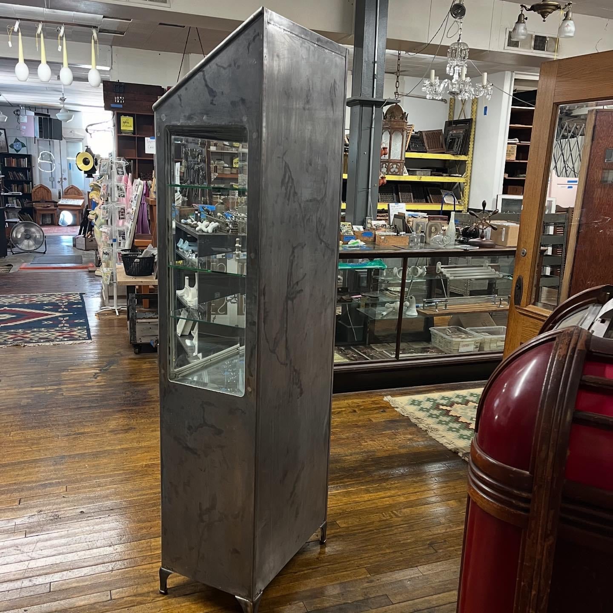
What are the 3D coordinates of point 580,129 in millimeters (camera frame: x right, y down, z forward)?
(1312, -847, 2809)

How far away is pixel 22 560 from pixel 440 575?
1.66 metres

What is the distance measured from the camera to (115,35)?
8.40m

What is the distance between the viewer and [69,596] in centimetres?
214

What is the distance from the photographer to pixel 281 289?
6.29ft

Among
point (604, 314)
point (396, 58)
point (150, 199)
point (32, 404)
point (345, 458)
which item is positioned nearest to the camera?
point (604, 314)

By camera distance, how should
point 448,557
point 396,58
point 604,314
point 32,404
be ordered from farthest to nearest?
point 396,58 > point 32,404 > point 448,557 > point 604,314

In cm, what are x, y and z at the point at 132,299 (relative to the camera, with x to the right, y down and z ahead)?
(-153, -6, 516)

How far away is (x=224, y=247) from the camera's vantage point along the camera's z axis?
6.57 feet

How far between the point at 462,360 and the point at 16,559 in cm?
338

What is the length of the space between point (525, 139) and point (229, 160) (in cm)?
929

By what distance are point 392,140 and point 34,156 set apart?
1598 centimetres

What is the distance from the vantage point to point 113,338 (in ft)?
18.3

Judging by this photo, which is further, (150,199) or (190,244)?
(150,199)

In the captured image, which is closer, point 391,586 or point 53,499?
point 391,586

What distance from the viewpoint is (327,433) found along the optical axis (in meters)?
2.40

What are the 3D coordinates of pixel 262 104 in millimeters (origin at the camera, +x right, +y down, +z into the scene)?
(-127, -581, 1687)

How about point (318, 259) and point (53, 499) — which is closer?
point (318, 259)

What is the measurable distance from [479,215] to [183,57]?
6.32 m

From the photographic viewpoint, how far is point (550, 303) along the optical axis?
3.03m

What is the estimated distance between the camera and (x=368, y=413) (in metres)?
3.94

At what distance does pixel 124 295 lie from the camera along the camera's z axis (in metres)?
7.25

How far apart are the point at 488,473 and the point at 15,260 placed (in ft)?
35.2
